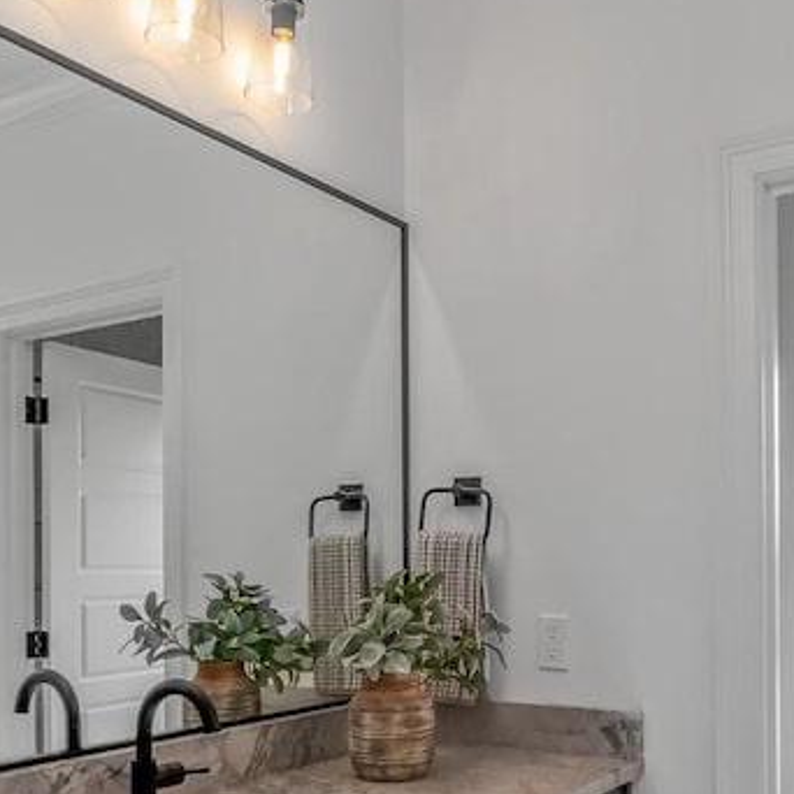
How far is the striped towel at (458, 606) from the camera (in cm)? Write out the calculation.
Edge pixels: (446, 527), (456, 703)
Actual size ~ 38.2 cm
Size in the image = sqrt((456 - 446)**2 + (703 - 527)**2) = 176 px
Focal length ~ 1100 px
Distance from the camera = focal length * actual size / size in the image = 1100 * 38.2 / 176 = 238.8 cm
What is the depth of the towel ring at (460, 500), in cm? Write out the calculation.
Edge pixels: (419, 508), (493, 508)
Actual size ~ 16.3 cm
Size in the image = 493 - 419 = 74 px
Distance from the camera = focal length * actual size / size in the image = 1100 * 16.3 / 74 = 242.3 cm
